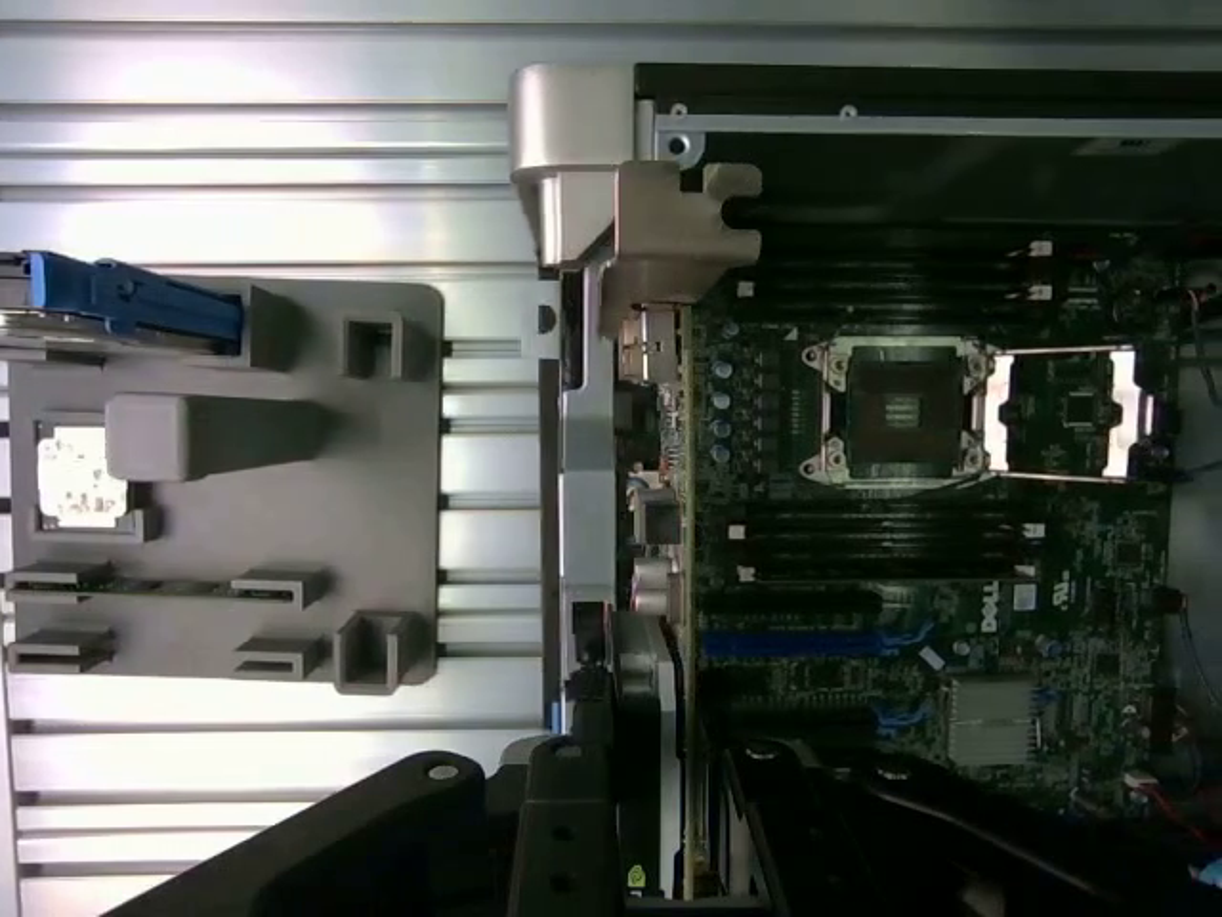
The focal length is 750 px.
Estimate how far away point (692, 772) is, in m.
0.13
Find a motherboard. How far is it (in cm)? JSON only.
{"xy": [923, 467], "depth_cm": 37.7}
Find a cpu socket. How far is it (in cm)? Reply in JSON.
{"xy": [902, 405], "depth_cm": 37.4}
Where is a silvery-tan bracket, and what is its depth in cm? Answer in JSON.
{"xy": [676, 247], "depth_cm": 12.5}
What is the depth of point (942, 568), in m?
0.38
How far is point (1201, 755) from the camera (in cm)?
39.2
